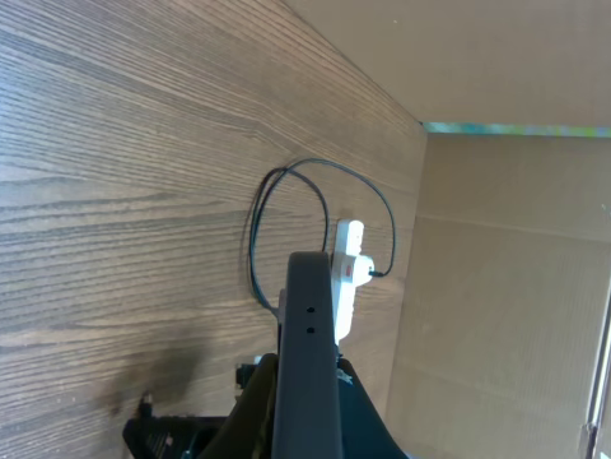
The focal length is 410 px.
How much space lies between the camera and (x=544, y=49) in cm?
53.8

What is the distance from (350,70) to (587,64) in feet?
1.109

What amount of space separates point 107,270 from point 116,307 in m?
0.037

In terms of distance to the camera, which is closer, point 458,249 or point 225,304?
point 225,304

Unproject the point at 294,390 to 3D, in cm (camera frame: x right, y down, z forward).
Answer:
(-0.2, 2.9, 7.4)

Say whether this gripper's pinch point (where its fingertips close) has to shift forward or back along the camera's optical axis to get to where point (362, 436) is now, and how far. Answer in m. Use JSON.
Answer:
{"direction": "back", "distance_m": 0.036}

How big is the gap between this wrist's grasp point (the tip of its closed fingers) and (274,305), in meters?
0.498

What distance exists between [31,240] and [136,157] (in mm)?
111

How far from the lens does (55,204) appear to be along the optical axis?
0.322 metres

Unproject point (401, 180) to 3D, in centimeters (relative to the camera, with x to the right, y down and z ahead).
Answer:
(21.9, -11.1, 93.6)

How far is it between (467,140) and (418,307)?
16.84 inches

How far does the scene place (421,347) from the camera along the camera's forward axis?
40.33 inches

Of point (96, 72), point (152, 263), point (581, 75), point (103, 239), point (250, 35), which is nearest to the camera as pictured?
point (96, 72)

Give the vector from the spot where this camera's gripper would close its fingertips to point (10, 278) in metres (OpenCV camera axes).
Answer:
(-0.216, 0.002, 0.208)

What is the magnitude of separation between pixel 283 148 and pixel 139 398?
0.339m

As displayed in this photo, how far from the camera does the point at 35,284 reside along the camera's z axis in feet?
1.043

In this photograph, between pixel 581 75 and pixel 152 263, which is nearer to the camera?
pixel 152 263

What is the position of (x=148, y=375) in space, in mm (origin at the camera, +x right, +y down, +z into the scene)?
(-159, 147, 419)

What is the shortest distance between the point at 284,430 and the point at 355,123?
2.264 feet

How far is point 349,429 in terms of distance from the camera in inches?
2.46

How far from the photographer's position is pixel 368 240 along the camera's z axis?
0.831 metres

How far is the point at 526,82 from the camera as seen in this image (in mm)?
652

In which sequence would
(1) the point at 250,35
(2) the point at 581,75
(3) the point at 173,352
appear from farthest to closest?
(2) the point at 581,75
(1) the point at 250,35
(3) the point at 173,352

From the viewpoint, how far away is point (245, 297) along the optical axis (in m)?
0.532

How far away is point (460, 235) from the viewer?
992 mm

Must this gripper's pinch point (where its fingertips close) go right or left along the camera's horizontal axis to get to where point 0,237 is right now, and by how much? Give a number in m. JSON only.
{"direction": "left", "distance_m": 0.217}

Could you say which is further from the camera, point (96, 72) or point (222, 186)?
point (222, 186)
